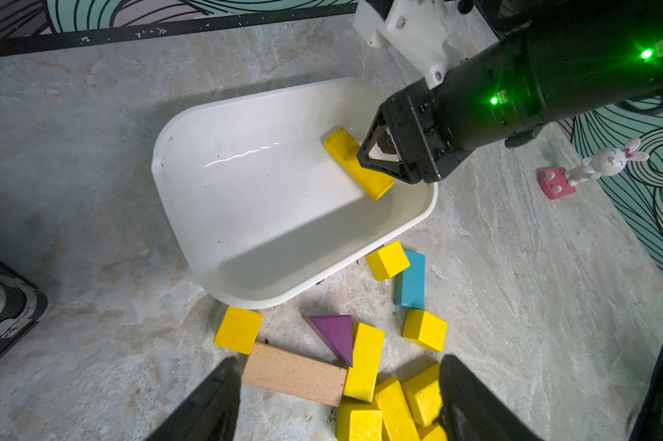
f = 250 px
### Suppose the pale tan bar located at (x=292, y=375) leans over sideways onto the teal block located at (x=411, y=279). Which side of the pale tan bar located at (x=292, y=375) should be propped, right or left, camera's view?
right

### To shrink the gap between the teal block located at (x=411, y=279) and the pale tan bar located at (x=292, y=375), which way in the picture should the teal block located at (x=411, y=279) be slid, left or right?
left

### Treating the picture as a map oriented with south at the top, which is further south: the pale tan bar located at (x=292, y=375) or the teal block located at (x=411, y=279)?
the teal block

